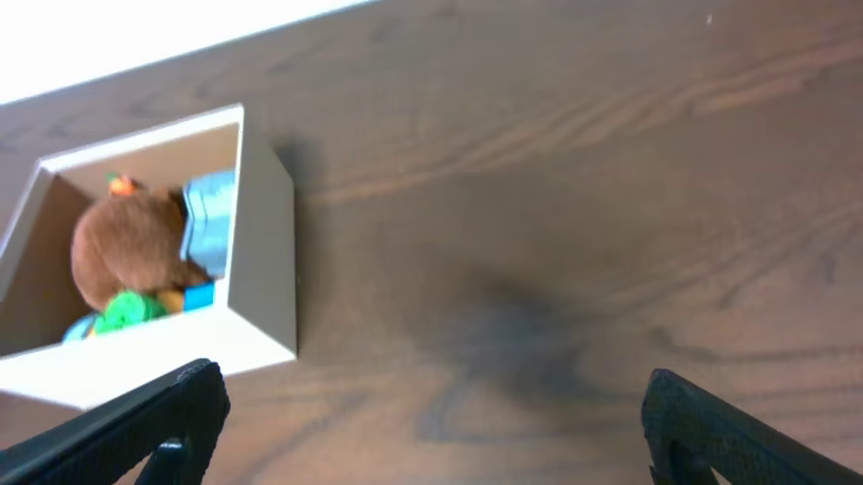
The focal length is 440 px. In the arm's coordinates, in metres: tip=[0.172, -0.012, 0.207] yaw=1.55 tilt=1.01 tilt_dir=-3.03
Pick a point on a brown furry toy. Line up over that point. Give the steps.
Brown furry toy: pixel (127, 240)
Where the gripper would land: (496, 479)
Offset right in the picture: about -0.260 m
Offset up in the picture: about 0.153 m
Picture right, in the arm's axes = (cos(yaw), sin(yaw)) = (cos(1.55), sin(1.55)) = (0.021, 1.000)
Picture up, in the arm's axes = (-sin(yaw), cos(yaw)) = (-1.000, 0.021)
Move = offset right * picture right + offset up * picture up = -0.260 * (0.021, 1.000) + 0.153 * (-1.000, 0.021) = (-0.158, -0.257) m
Target = tip + move = (0.172, -0.012) + (-0.158, -0.257) = (0.014, -0.269) m
Length of the move = sqrt((-0.158)^2 + (-0.257)^2) = 0.302 m
Already lined up (within 0.02 m)? 0.302 >= 0.02, so no
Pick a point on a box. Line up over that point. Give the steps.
Box: pixel (237, 332)
Where the gripper would land: (496, 479)
Offset right in the picture: about -0.155 m
Offset up in the picture: about 0.079 m
Picture right, in the arm's axes = (cos(yaw), sin(yaw)) = (cos(1.55), sin(1.55)) = (0.021, 1.000)
Picture up, in the arm's axes = (-sin(yaw), cos(yaw)) = (-1.000, 0.021)
Move = offset right * picture right + offset up * picture up = -0.155 * (0.021, 1.000) + 0.079 * (-1.000, 0.021) = (-0.082, -0.153) m
Target = tip + move = (0.172, -0.012) + (-0.082, -0.153) = (0.090, -0.165) m
Length of the move = sqrt((-0.082)^2 + (-0.153)^2) = 0.174 m
Already lined up (within 0.02 m)? 0.174 >= 0.02, so no
